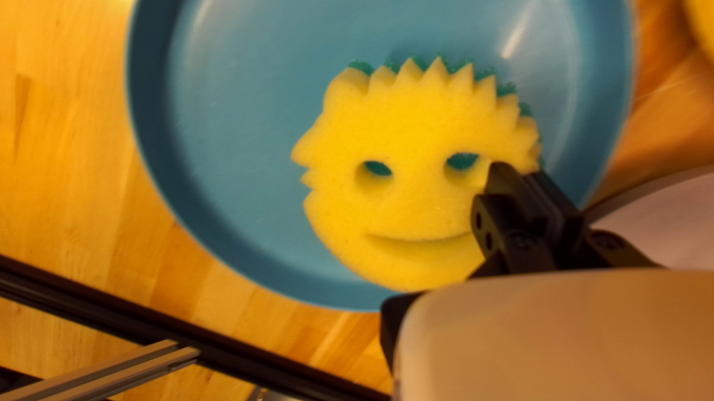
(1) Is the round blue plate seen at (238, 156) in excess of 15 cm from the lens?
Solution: Yes.
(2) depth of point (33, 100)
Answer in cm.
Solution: 23.2 cm.
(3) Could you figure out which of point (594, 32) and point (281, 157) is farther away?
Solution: Point (281, 157).
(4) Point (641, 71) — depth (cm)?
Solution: 20.1 cm.
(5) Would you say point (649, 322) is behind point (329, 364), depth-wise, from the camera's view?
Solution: No.
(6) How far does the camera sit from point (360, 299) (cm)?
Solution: 27.5 cm.
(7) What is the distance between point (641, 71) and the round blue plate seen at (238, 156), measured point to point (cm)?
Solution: 22.4 cm.
